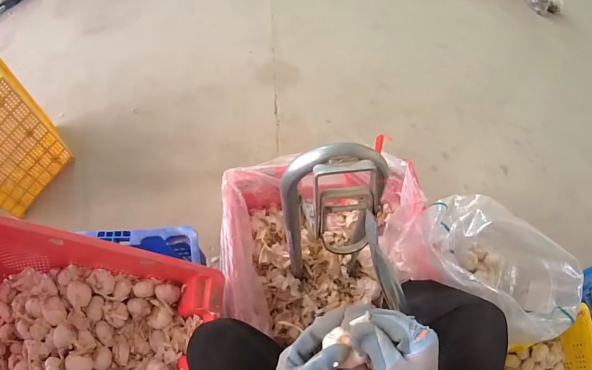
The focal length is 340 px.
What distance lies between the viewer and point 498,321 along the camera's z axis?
1.273ft

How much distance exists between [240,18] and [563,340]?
173.7 centimetres

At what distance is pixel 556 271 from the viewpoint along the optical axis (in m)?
0.489

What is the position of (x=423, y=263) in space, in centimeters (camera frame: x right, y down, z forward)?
(26.0, 15.0, 63.1)

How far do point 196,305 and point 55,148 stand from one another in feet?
2.847

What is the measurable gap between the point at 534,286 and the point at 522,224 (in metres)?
0.186

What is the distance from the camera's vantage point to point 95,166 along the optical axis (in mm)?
1069

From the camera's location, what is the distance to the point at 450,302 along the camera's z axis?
0.457 m

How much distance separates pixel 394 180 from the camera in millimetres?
690

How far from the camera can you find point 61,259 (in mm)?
517

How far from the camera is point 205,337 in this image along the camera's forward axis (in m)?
0.416

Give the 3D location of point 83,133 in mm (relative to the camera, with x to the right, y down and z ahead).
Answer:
(-830, -241, 1130)

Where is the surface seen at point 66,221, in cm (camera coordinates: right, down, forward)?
(-77.6, 8.8, 94.1)

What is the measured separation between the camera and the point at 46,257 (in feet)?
1.627

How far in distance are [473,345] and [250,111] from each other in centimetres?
101.3

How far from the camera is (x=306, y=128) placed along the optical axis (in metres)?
1.134

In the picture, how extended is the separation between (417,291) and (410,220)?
147 millimetres
